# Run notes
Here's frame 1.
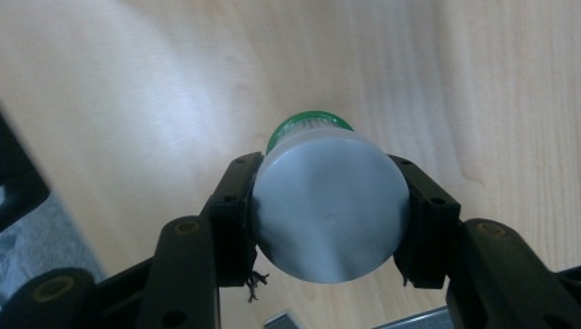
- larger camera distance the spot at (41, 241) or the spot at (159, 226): The spot at (41, 241)
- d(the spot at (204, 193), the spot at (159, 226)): 3.7 centimeters
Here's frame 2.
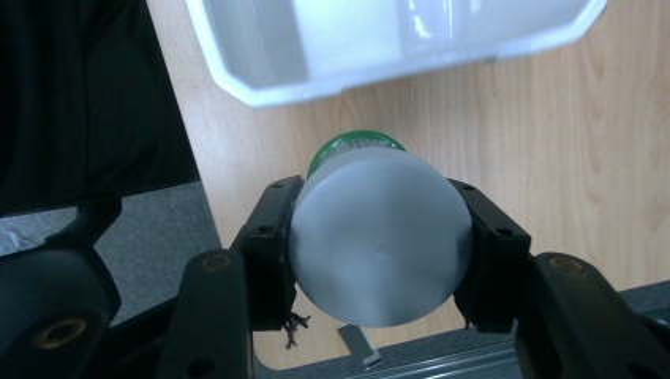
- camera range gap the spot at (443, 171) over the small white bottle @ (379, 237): 22.6 centimeters
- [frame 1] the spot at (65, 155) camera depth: 16.8 centimeters
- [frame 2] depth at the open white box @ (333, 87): 27.3 centimeters
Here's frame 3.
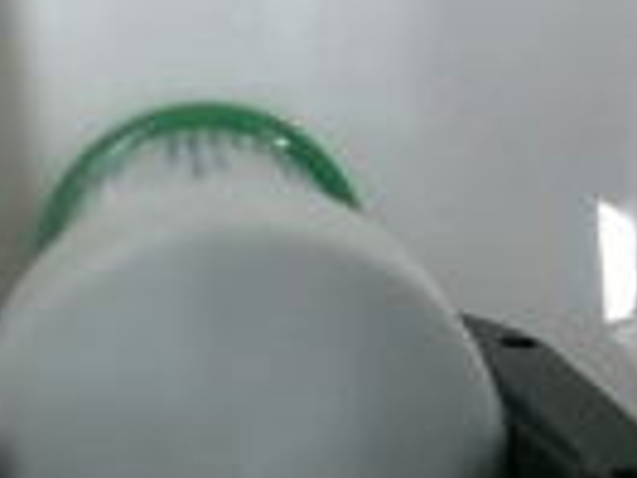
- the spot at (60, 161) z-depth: 12.8 centimeters
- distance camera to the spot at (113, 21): 12.4 centimeters
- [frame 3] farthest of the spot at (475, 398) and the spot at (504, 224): The spot at (504, 224)
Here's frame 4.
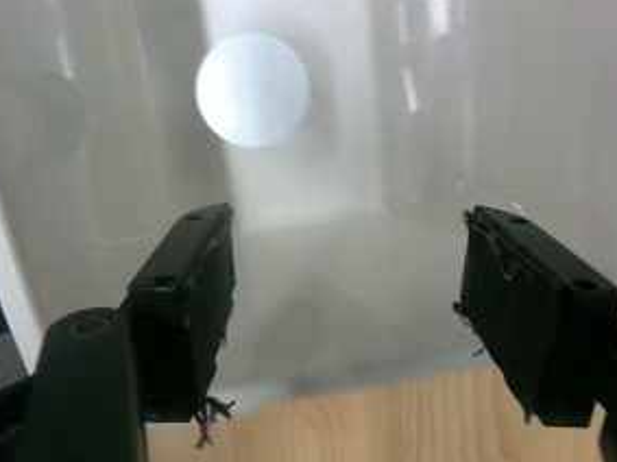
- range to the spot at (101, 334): 6.7 centimeters
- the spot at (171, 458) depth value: 27.1 centimeters
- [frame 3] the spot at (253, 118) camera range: 13.0 centimeters
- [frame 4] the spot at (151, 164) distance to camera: 22.6 centimeters
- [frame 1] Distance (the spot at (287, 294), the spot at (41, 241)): 86.7 centimeters
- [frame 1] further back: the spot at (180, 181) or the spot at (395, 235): The spot at (180, 181)
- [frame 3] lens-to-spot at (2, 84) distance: 12.4 centimeters
